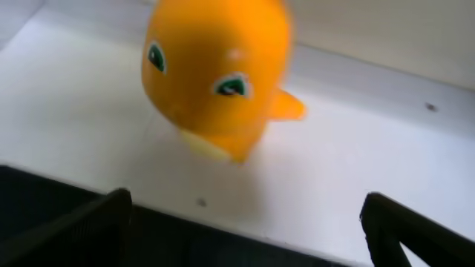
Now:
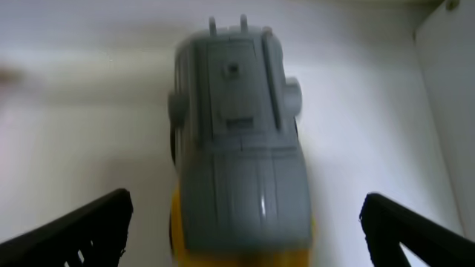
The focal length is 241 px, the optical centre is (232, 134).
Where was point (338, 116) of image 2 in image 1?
out of view
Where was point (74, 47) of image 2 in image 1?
[304, 94]
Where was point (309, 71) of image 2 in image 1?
[469, 145]
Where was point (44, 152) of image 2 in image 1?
[295, 167]
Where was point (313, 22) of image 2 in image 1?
[468, 108]
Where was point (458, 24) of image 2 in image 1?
out of view
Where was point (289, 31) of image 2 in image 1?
[450, 112]
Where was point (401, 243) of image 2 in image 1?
on the gripper
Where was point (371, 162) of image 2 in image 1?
out of view
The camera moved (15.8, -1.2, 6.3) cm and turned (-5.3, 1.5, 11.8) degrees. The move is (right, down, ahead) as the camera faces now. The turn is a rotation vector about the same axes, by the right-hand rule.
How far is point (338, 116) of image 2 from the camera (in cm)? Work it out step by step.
Same point in image 1: out of view, so can't triangulate
Estimated depth ≈ 15.3 cm
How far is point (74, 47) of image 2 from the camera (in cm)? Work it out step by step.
Same point in image 1: (304, 94)
Lens distortion: small
Corrected for the turn = (304, 94) rotated by (5.3, -1.5, -11.8) degrees = (287, 58)
Shift in x = 287 - 74 = 213 px
Pixels from centre = 287 - 232 = 55 px
Depth = (focal length · move right - pixels from centre · move ahead) / shift = (241 · 15.8 - 55 · 6.3) / 213 = (3807.8 - 346.5) / 213 = 3461.3 / 213 = 16.3 cm
